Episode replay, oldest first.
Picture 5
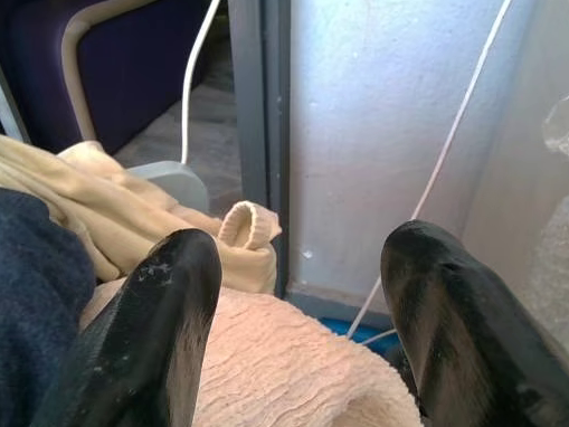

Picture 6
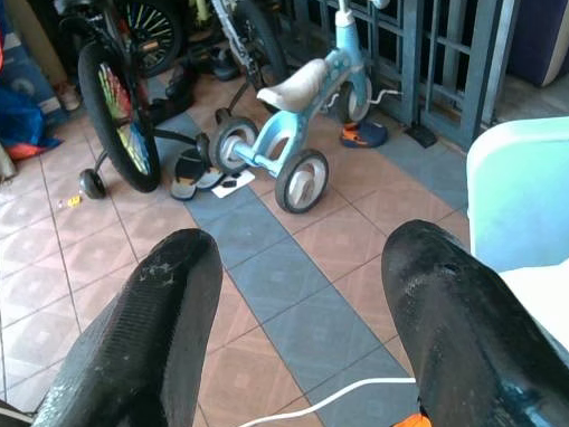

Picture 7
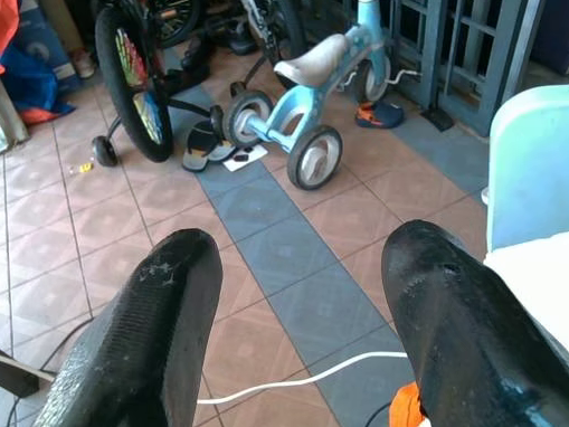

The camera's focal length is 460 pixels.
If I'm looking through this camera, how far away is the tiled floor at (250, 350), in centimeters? Approximately 95.9 centimetres.
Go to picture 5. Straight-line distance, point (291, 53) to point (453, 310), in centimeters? Looks like 75.0 centimetres.
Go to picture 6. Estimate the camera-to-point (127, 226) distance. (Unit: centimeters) Roughly 134.4 centimetres from the viewpoint.
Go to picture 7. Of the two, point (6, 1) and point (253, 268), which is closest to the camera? Point (253, 268) is nearer the lens.
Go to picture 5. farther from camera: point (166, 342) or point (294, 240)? Point (294, 240) is deeper.
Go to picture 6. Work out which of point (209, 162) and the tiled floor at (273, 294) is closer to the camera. The tiled floor at (273, 294) is nearer.
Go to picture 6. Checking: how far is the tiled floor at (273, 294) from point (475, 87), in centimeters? Somewhere around 71.0 centimetres.
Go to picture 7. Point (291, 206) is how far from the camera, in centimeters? Estimated at 122.6 centimetres.
